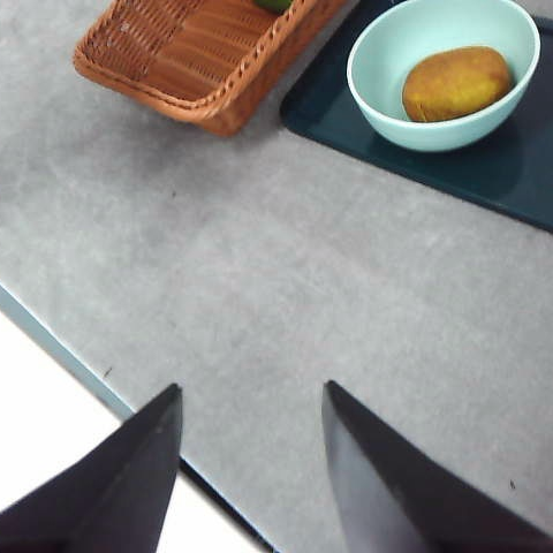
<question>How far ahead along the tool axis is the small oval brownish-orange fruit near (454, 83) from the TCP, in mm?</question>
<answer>Looks like 263 mm.</answer>
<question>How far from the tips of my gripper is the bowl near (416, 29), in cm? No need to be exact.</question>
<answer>approx 36 cm</answer>
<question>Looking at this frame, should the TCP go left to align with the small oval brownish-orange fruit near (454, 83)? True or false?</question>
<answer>False</answer>
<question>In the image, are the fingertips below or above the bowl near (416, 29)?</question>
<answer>The fingertips appear below the bowl near (416, 29) in the image.</answer>
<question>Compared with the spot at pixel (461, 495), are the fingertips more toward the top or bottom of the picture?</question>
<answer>The fingertips are closer to the top edge than the spot at pixel (461, 495).</answer>
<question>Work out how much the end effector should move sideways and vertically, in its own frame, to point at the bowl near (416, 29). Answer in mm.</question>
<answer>You'd move 122 mm to the right and 102 mm up.</answer>
